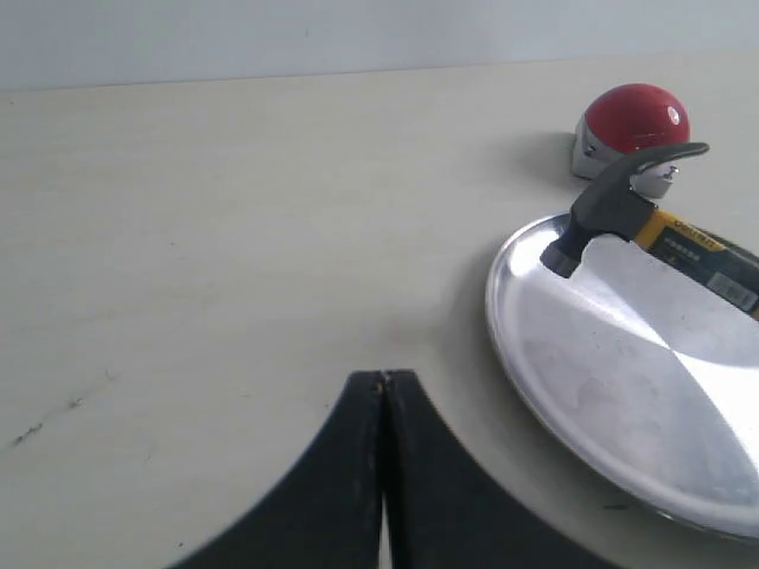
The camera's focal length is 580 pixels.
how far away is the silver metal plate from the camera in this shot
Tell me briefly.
The depth of the silver metal plate is 14.7 inches.
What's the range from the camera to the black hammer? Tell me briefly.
The black hammer is at a depth of 12.0 inches.
